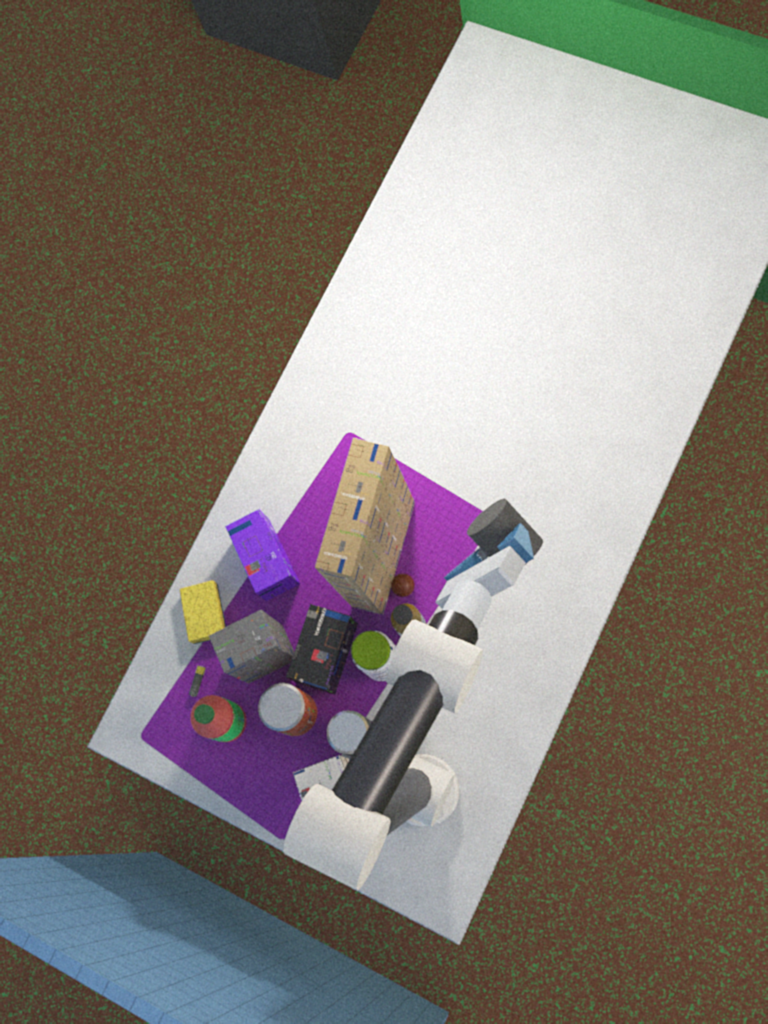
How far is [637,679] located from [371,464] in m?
1.097

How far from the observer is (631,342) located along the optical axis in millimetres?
2071

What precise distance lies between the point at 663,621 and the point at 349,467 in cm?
112.2

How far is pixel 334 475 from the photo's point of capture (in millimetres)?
2087

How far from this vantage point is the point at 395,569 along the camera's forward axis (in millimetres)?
2024

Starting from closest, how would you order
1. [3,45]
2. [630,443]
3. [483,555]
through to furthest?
1. [483,555]
2. [630,443]
3. [3,45]

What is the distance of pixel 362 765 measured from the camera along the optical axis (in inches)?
53.76

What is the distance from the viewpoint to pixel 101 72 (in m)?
3.197

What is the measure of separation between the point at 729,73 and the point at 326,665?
1.221 meters

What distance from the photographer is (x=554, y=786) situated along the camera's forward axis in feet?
8.397

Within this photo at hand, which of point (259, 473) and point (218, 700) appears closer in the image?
point (218, 700)

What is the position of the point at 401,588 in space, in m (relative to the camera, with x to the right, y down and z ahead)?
(0.029, 0.126, 1.980)

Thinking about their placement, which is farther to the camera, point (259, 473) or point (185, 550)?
point (185, 550)

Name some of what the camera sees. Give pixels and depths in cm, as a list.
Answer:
- ball [402,585]: 197.9 cm

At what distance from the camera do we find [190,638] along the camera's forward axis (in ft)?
6.631

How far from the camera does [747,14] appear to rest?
2.963 meters

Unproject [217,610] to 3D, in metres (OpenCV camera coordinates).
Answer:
(-0.280, 0.166, 2.027)

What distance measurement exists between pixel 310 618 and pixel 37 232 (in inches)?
64.84
